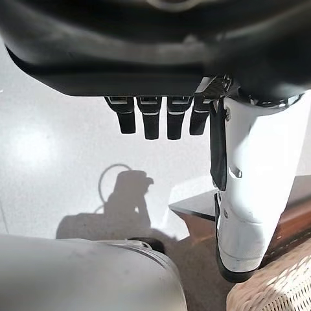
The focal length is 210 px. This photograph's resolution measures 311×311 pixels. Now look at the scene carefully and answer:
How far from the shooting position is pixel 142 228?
47.0 centimetres

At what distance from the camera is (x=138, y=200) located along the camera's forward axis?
0.483 m

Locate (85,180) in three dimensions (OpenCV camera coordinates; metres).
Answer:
(-0.158, 0.057, 0.490)

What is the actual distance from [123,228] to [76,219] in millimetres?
104

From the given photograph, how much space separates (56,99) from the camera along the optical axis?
532mm

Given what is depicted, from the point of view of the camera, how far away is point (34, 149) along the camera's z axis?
50.3cm

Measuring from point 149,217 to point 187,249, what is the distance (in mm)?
107

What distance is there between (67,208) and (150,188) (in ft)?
0.611

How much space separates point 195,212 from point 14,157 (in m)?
0.429

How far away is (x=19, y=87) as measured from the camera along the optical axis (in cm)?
53.7

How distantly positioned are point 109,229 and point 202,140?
30.0 centimetres

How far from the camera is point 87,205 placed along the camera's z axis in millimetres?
478

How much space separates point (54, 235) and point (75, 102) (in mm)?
309

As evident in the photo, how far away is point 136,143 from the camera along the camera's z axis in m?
0.512

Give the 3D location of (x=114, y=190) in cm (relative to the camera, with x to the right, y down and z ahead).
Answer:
(-9.3, 8.0, 48.7)

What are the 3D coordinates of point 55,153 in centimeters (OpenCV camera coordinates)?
(-23.2, -0.5, 50.2)

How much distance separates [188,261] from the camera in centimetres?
45.4

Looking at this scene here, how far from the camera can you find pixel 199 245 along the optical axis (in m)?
0.461
